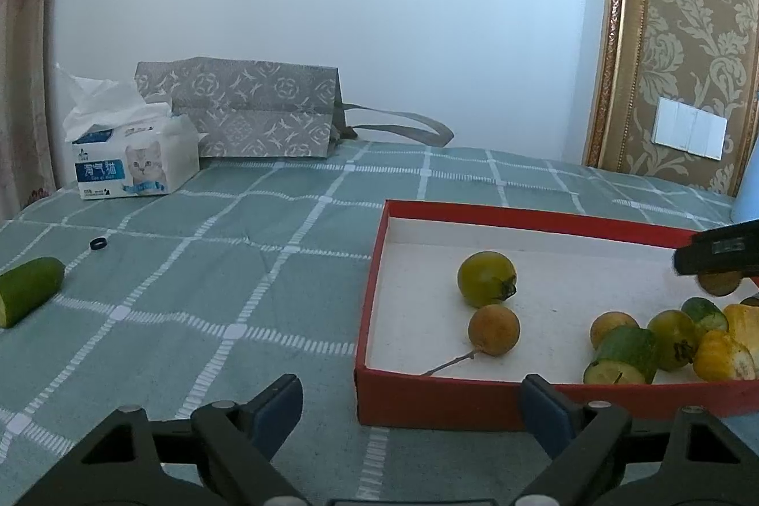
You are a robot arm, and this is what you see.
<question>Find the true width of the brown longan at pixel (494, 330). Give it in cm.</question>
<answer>About 2.7 centimeters, judging by the image.</answer>
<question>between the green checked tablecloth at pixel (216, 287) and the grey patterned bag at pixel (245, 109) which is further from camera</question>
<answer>Looks like the grey patterned bag.</answer>
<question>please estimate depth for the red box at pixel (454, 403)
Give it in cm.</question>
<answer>The depth is 16.8 centimeters.</answer>
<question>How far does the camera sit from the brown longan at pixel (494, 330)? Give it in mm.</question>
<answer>It's 213 millimeters away.</answer>
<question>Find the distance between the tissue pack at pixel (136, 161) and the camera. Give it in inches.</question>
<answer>Approximately 14.5 inches.</answer>
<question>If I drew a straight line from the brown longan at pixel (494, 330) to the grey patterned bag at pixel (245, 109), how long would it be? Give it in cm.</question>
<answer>Close to 44.2 centimeters.</answer>
